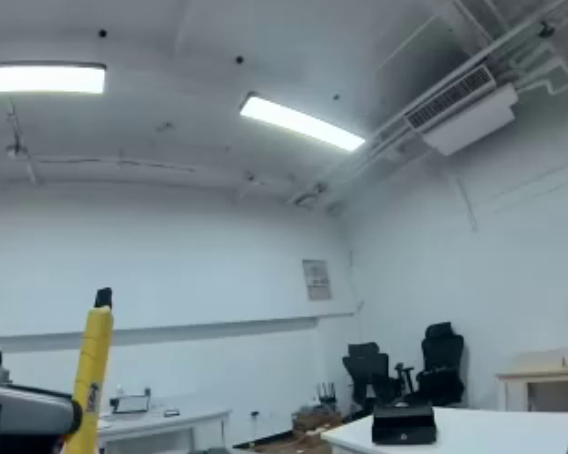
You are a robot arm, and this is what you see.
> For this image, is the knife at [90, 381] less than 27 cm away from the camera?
Yes.
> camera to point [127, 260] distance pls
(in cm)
242.5 cm.
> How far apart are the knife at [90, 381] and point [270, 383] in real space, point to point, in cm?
313.1 cm.
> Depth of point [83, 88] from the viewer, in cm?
148.8 cm.
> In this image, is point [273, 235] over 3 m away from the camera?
Yes.
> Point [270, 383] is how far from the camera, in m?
2.807 m.
